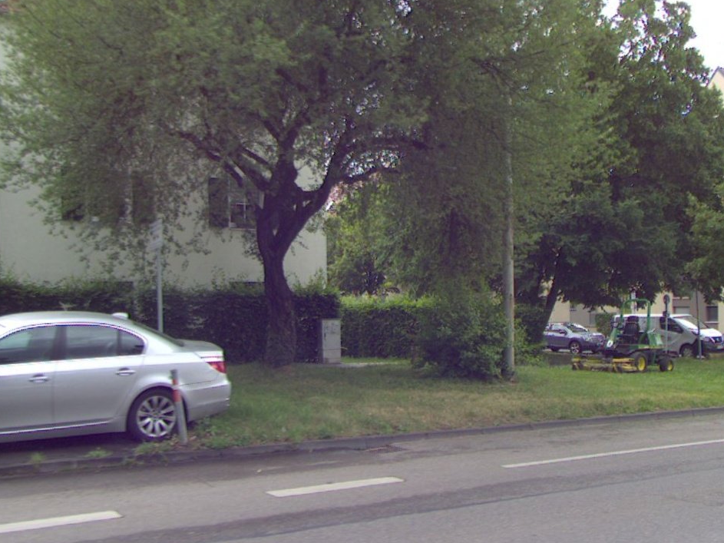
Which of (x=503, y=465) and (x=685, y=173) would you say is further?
(x=685, y=173)

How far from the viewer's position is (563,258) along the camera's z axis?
27764 mm

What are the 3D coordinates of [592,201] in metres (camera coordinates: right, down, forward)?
(7.26, -2.10, 24.47)

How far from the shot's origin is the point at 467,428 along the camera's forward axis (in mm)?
10659

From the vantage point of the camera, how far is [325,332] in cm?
2117

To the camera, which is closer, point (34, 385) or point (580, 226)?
point (34, 385)

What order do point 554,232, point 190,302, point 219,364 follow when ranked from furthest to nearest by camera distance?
point 554,232
point 190,302
point 219,364

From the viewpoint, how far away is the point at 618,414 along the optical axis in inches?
494

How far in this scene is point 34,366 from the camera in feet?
26.4

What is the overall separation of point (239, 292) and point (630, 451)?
13.0 meters

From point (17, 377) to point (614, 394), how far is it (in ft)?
32.8

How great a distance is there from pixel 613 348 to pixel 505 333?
639 cm

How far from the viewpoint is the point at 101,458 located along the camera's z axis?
311 inches

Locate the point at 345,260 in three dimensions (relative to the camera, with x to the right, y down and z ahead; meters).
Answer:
(-1.45, -0.81, 61.87)

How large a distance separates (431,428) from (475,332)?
5.65 meters

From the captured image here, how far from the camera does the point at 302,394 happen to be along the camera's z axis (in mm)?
11560

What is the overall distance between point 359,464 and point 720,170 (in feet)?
62.5

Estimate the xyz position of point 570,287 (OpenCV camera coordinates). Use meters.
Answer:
(8.19, 0.64, 30.31)

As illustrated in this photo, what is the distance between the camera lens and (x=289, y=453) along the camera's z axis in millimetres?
8888

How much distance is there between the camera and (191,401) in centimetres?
906

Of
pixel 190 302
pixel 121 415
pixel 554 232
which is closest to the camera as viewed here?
pixel 121 415

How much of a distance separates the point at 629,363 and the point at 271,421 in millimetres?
13449
